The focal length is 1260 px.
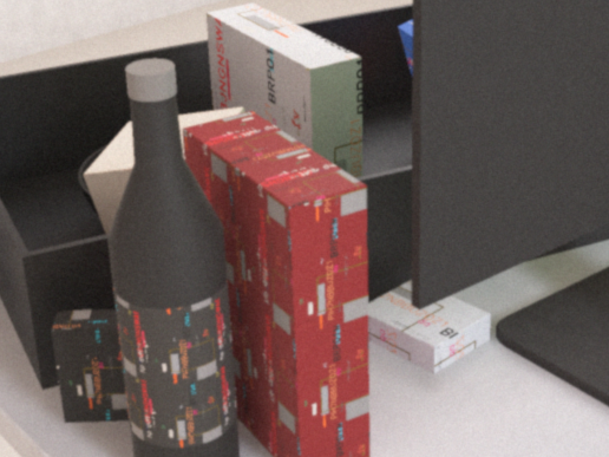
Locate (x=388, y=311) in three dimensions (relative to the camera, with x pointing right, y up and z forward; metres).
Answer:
(0.069, -0.068, 1.036)

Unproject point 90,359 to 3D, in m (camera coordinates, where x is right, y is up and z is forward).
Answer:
(-0.158, -0.097, 0.931)

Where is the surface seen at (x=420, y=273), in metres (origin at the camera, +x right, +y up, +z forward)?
(0.077, -0.030, 0.832)

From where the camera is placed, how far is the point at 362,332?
85.3cm

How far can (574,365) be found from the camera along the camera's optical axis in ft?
3.23

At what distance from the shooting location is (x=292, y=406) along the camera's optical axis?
0.86m

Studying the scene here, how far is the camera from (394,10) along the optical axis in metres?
1.45

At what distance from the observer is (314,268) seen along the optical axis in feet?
2.65

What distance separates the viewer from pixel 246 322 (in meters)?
0.89

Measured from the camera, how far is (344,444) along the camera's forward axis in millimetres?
885

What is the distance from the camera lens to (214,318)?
32.68 inches

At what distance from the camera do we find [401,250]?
3.573 feet
